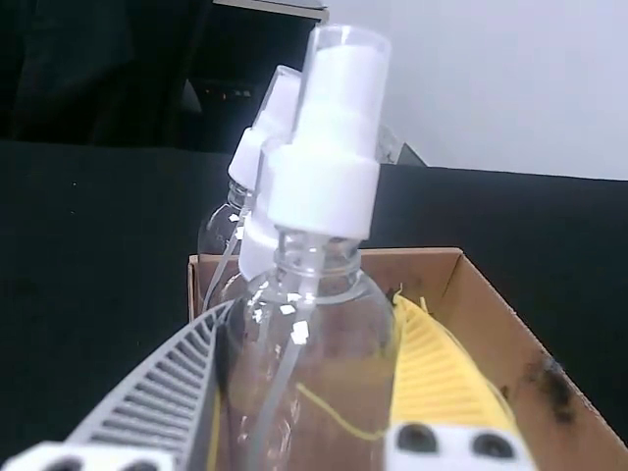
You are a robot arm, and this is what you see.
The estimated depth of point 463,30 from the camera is 1.137m.
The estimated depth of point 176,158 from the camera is 0.378m.
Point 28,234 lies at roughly 0.276m from the camera.
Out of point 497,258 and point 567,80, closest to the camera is point 497,258.
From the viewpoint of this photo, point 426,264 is 0.264m away.
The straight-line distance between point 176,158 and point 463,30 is 1.020m.
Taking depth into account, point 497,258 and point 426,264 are 0.116m apart.
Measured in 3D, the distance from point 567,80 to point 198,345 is 0.945m.
